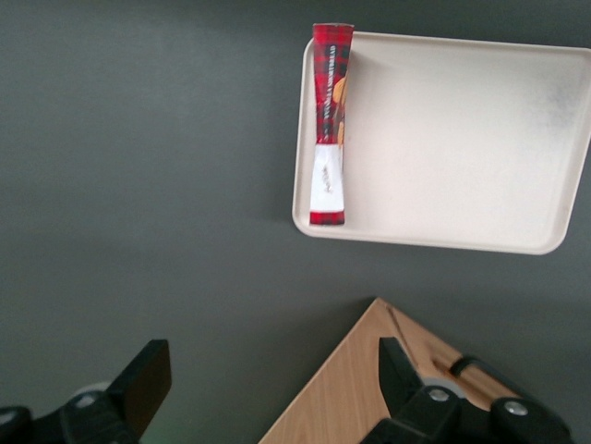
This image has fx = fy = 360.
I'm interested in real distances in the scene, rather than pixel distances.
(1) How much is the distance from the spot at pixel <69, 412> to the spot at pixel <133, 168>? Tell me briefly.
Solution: Roughly 45.7 cm.
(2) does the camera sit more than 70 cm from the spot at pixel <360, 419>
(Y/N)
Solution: N
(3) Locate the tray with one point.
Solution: <452, 139>
